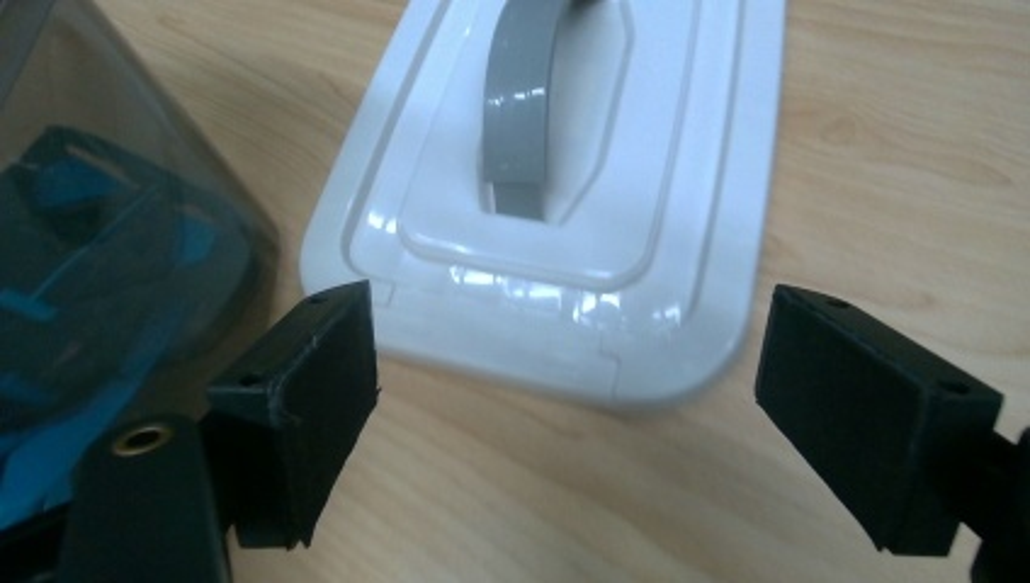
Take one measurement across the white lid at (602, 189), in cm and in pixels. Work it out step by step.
True size ≈ 17.4 cm
Edges: (340, 153), (764, 212)
Apparent size = √((764 - 340)² + (212 - 153)²) = 428 px
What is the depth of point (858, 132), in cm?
20.7
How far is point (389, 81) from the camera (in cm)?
24.6
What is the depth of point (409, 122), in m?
0.237
